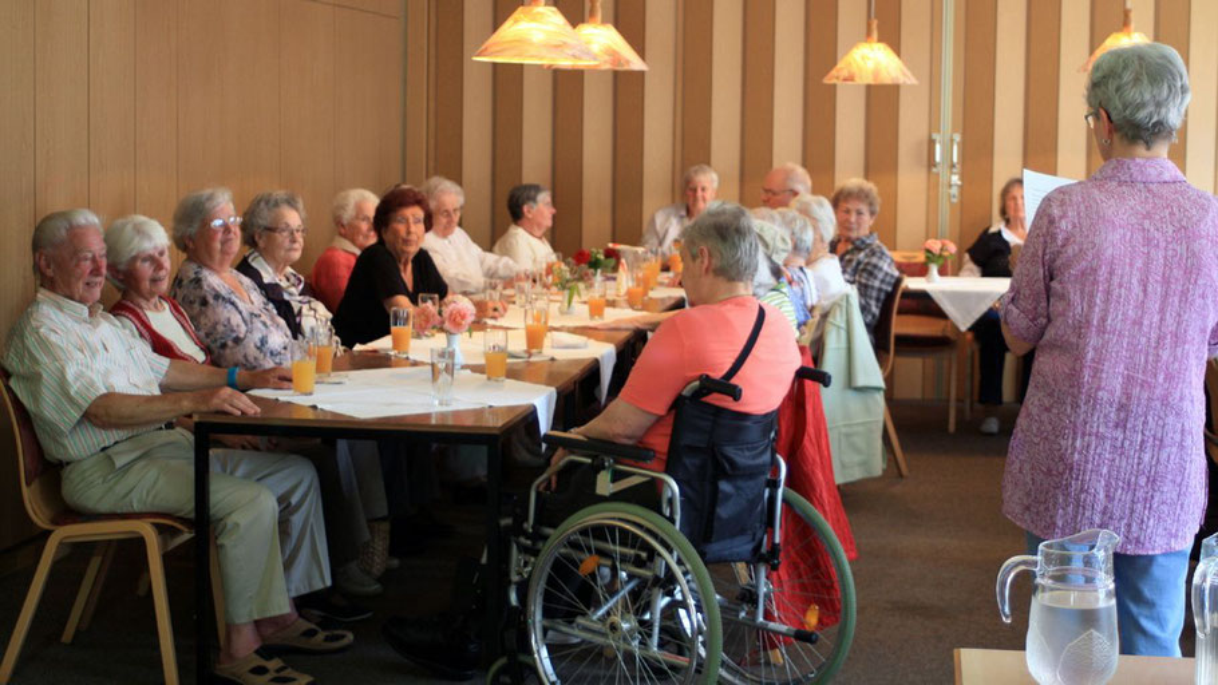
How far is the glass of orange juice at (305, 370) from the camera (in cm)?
361.7
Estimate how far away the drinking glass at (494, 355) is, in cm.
391.0
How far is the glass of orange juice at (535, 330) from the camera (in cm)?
450.0
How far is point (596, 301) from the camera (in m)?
5.520
